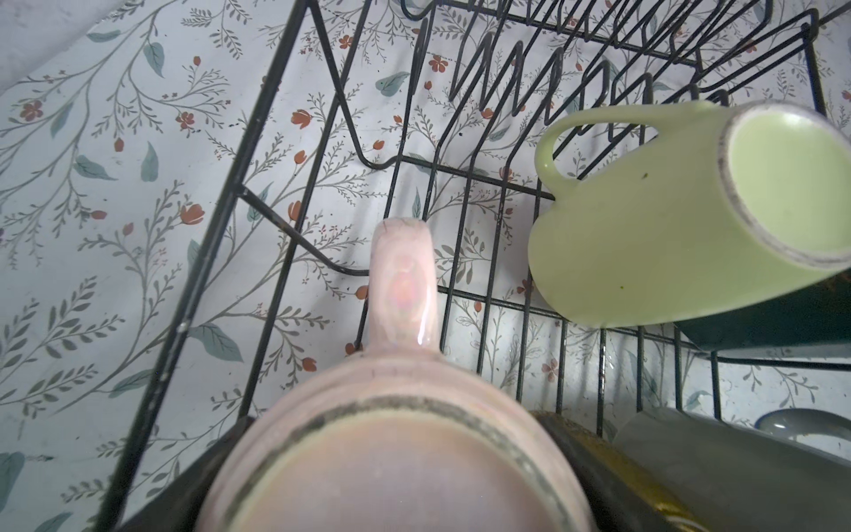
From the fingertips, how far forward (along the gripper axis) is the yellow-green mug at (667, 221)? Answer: 0.043 meters
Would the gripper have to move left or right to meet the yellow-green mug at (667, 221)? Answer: right
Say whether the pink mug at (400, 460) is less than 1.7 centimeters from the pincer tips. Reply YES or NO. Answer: NO
